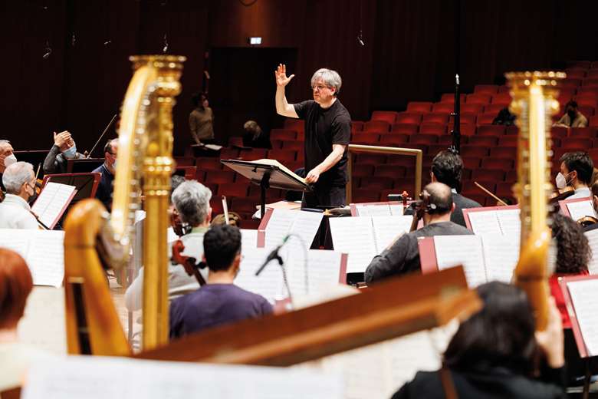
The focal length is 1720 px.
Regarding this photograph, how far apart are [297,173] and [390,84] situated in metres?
13.9

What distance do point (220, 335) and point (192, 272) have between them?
3.44m

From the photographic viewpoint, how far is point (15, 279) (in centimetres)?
399

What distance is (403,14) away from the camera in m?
27.4

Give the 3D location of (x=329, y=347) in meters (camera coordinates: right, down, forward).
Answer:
(0.05, 0.24, 2.77)

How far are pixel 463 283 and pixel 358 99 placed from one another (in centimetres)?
2390

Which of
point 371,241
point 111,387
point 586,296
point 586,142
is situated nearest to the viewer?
point 111,387

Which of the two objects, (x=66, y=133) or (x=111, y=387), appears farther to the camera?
(x=66, y=133)

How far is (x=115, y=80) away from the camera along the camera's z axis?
25.7 m

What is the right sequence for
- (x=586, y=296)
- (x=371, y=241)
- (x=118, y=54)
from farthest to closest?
(x=118, y=54) → (x=371, y=241) → (x=586, y=296)

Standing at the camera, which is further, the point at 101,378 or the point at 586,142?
the point at 586,142

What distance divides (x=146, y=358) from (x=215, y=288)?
268cm

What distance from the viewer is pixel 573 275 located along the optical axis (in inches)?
289

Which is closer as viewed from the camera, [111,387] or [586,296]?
[111,387]

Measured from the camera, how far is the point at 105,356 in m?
3.40

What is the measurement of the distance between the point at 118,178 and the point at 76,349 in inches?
14.8

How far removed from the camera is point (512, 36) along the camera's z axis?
96.9 feet

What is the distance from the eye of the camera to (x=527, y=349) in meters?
3.59

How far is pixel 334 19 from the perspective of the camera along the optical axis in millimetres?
26266

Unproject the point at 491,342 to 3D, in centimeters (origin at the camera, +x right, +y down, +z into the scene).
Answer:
(40, 29, 354)

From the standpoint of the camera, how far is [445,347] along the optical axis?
4.07 metres

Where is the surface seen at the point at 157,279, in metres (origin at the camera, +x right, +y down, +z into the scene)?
(-0.32, 0.18, 3.84)

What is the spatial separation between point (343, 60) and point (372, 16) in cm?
82
